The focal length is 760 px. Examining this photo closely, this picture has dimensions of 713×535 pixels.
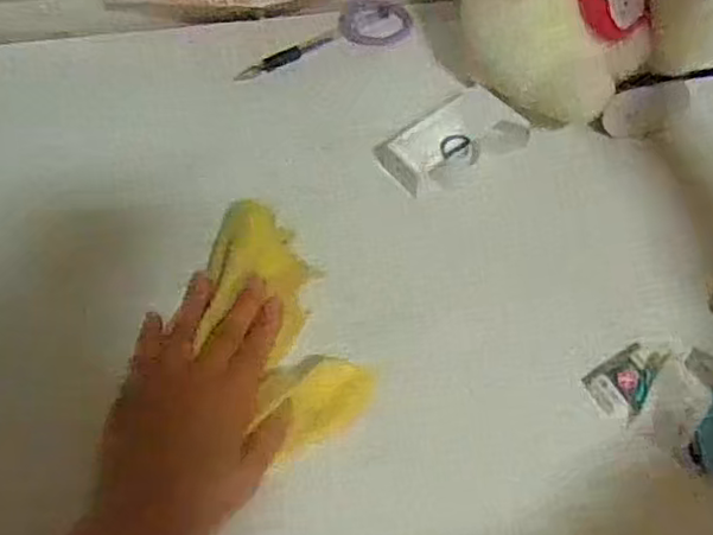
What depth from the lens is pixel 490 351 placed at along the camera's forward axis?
47.0 centimetres

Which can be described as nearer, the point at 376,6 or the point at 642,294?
the point at 642,294

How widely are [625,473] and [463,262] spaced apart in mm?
157

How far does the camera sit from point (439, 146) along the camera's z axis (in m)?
0.517

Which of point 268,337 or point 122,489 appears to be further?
point 268,337

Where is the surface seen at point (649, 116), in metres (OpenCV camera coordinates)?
(0.211, -0.108, 0.533)

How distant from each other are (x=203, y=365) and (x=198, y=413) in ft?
0.094

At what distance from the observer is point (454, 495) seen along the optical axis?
430mm

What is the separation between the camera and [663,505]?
41.8 centimetres

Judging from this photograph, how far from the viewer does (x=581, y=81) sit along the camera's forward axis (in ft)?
1.710

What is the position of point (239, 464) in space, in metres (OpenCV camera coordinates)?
(-0.062, 0.103, 0.416)

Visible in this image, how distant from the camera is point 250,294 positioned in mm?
478

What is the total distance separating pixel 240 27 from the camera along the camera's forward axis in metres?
0.565

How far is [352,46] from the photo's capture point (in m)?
0.595

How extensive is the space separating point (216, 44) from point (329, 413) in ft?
0.944

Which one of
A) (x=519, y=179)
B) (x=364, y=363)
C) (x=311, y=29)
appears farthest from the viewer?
(x=311, y=29)

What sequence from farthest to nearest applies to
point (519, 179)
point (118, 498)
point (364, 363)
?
point (519, 179), point (364, 363), point (118, 498)

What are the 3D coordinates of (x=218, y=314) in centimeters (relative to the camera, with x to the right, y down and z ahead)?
(-8.2, 2.8, 46.6)

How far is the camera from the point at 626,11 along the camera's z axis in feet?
1.612

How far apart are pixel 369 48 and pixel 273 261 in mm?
211

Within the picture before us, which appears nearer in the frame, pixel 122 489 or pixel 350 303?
pixel 122 489

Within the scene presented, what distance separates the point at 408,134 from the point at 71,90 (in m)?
0.237

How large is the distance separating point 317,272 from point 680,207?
0.821 ft
